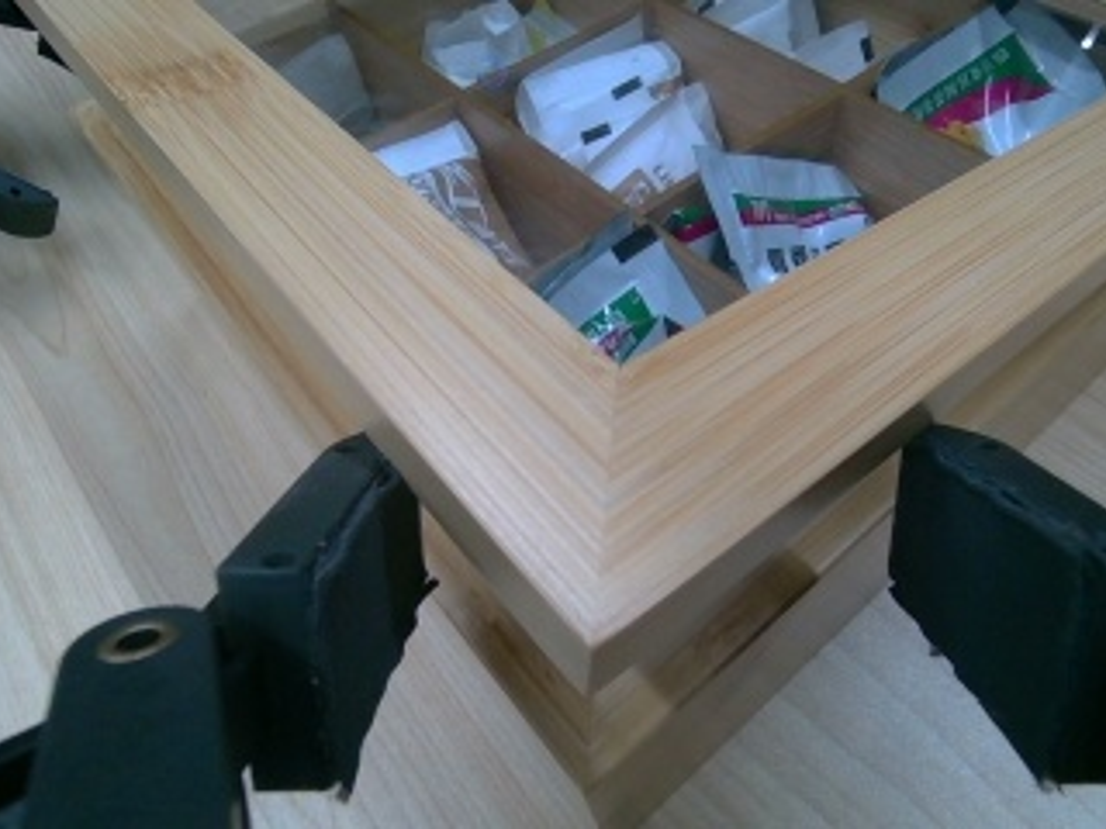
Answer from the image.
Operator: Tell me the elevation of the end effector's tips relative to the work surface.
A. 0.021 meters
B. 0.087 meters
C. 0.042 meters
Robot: B. 0.087 meters
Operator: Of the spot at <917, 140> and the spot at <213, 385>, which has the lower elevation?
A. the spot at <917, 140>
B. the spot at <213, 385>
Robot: B. the spot at <213, 385>
